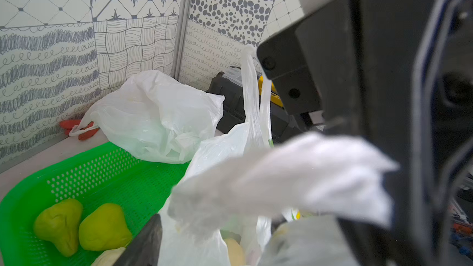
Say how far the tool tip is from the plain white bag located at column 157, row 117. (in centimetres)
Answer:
40.4 centimetres.
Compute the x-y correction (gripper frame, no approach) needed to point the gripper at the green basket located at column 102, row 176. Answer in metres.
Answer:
Left 0.256 metres, down 0.207 metres.
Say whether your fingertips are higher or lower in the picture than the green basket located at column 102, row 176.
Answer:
Lower.
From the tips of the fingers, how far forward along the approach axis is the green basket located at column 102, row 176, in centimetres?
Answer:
25.3 centimetres.
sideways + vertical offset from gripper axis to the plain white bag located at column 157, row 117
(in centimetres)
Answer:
Left 14.9 centimetres, down 11.9 centimetres.
